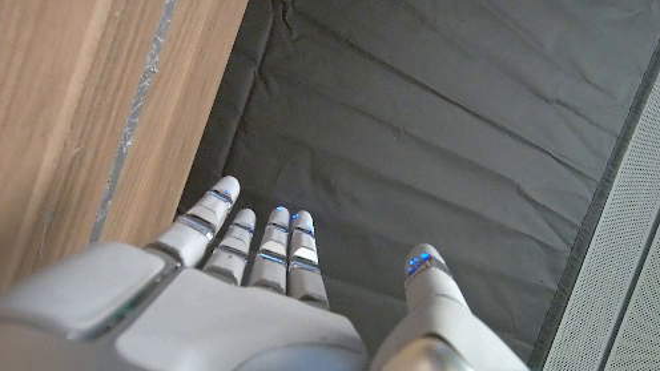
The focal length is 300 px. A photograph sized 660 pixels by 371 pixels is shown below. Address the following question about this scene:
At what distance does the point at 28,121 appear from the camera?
145 millimetres

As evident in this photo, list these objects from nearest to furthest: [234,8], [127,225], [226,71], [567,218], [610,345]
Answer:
[127,225]
[234,8]
[226,71]
[567,218]
[610,345]

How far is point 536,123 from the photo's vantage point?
2.129ft

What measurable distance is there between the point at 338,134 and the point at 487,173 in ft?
1.036

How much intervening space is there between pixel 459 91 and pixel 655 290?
114.9cm

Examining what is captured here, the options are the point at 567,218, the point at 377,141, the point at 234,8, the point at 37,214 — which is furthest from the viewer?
the point at 567,218

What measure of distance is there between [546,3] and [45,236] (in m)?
0.849

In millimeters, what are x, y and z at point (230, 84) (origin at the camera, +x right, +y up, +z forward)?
(-170, 156, 513)

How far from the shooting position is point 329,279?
0.550m

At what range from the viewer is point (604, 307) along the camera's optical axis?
1.207m

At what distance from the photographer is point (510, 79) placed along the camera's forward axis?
2.081 ft

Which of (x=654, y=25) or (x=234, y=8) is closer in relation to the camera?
(x=234, y=8)

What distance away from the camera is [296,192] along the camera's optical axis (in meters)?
0.536

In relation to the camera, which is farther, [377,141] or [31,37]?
[377,141]

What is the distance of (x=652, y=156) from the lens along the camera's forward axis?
1292mm

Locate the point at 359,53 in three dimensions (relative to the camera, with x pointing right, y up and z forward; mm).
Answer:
(51, 216, 564)

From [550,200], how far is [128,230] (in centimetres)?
76.8

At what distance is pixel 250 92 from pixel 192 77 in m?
0.162

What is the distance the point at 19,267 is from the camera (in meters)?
0.165

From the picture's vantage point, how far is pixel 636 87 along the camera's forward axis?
703 mm

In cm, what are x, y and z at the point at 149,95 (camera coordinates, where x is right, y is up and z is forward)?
(-16.3, 7.4, 26.7)

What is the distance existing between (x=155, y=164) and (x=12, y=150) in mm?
193

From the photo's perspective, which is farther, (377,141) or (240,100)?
(377,141)
